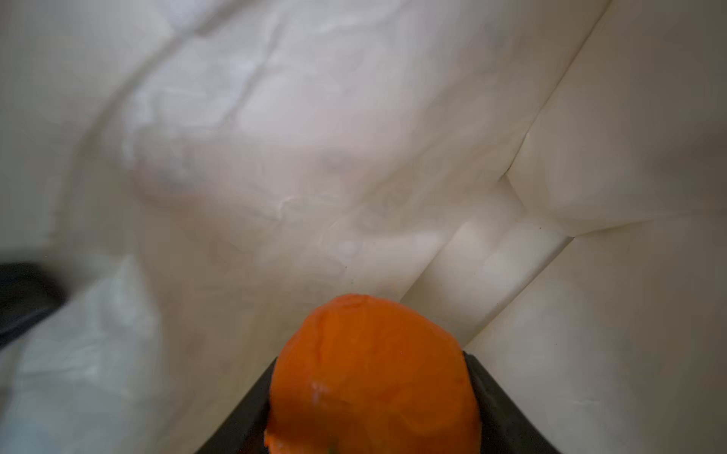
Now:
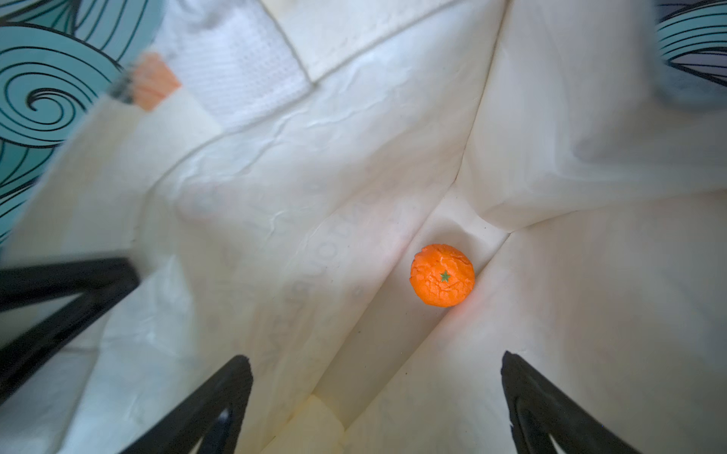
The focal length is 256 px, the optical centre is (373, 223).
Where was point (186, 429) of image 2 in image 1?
on the gripper
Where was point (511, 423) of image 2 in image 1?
on the gripper
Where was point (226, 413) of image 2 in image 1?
on the gripper
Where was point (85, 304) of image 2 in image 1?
moved
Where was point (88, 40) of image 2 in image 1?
out of view
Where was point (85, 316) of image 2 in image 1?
moved
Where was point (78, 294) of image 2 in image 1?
moved
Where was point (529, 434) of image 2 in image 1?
on the gripper
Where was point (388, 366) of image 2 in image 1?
hidden
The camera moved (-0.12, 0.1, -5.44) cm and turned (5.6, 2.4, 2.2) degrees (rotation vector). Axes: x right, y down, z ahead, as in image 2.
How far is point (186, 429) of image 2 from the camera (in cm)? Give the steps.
Match in image 1: it moves with the camera, so can't triangulate
Depth ≈ 6.3 cm
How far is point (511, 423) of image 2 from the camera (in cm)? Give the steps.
Match in image 1: it moves with the camera, so can't triangulate
Depth ≈ 6.9 cm
